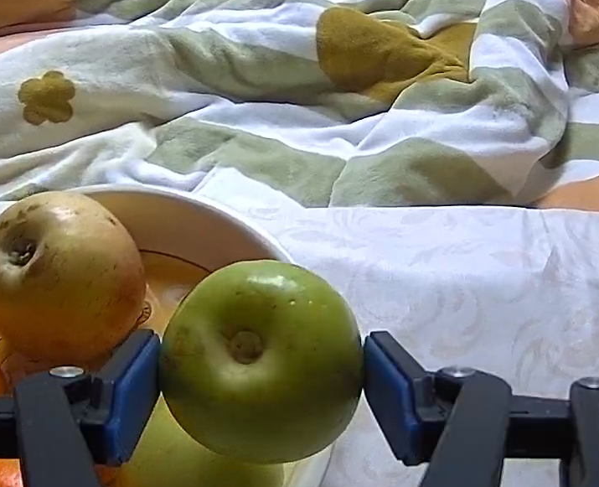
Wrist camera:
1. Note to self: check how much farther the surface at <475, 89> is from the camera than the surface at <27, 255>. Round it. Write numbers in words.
Thirty-one centimetres
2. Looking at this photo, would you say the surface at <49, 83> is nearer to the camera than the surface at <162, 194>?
No
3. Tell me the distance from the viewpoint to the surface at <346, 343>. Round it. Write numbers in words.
Thirteen centimetres
